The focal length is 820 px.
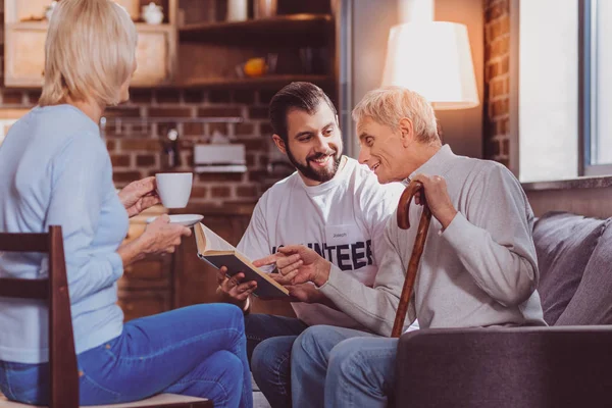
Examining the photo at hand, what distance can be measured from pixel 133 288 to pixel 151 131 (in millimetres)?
1001

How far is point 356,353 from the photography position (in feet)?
5.60

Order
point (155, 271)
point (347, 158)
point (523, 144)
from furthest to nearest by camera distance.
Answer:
point (155, 271) → point (523, 144) → point (347, 158)

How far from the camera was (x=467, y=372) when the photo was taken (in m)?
1.57

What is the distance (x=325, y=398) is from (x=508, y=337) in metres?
0.43

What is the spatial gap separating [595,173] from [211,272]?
229cm

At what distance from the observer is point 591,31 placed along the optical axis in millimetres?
3025

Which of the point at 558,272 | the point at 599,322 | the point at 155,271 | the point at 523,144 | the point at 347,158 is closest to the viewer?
the point at 599,322

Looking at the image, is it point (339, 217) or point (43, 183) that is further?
point (339, 217)

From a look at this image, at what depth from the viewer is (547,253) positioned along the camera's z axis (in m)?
2.30

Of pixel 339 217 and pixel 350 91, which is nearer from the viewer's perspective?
pixel 339 217

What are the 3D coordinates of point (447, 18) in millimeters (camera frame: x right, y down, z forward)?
(631, -827, 3668)

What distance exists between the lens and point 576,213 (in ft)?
8.74

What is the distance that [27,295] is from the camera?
4.59 feet

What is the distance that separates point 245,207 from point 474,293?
109 inches

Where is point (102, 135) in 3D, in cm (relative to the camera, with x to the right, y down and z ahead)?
(-124, -42, 501)

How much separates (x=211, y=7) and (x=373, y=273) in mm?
3105

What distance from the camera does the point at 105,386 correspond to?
1457mm

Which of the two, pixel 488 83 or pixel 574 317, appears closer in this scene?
pixel 574 317

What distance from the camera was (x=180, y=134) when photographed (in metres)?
5.04

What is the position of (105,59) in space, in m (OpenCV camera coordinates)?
(-0.37, -0.26, 1.50)

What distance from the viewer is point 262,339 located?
2396 mm

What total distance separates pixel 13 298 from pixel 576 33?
2.41m
